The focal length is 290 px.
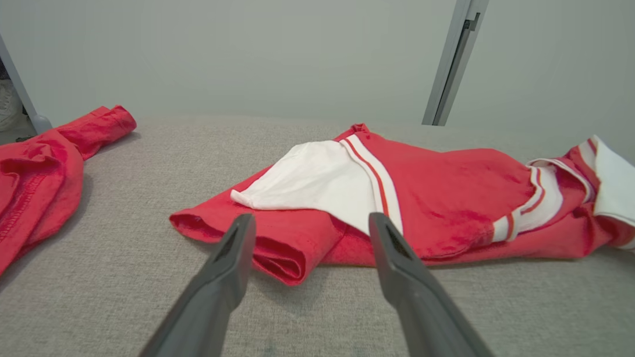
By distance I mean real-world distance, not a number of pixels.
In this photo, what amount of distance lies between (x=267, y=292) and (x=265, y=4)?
59.5cm

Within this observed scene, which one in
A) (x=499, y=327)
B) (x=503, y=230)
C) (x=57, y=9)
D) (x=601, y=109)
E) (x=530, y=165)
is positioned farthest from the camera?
(x=601, y=109)

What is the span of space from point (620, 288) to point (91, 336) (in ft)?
1.126

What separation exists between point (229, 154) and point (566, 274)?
1.025 ft

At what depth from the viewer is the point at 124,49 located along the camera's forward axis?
0.626m

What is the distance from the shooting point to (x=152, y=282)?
0.173 metres

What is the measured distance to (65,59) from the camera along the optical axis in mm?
631

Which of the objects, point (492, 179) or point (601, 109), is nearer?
point (492, 179)

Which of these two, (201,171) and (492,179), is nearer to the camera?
(492,179)

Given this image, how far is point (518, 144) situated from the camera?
0.382 metres

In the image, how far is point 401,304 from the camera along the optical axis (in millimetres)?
75

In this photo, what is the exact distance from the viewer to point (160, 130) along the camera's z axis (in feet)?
1.198

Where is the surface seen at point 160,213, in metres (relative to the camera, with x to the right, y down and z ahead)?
(-0.126, 0.028, 0.225)

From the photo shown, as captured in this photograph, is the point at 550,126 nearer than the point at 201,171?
No

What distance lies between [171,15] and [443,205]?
2.141 ft

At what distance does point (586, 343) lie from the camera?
0.153 m

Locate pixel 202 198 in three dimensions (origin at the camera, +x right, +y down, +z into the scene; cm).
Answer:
(-9.8, 1.8, 24.2)

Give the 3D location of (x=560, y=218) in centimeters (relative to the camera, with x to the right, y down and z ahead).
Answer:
(18.4, 3.0, 20.6)

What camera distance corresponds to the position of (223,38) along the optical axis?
0.620m

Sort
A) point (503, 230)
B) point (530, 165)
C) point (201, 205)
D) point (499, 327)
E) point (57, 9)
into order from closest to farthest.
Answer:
point (499, 327) → point (503, 230) → point (201, 205) → point (530, 165) → point (57, 9)

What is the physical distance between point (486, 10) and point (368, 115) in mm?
321

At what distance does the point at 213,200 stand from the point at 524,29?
0.746 metres

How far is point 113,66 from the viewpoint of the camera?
64.3cm
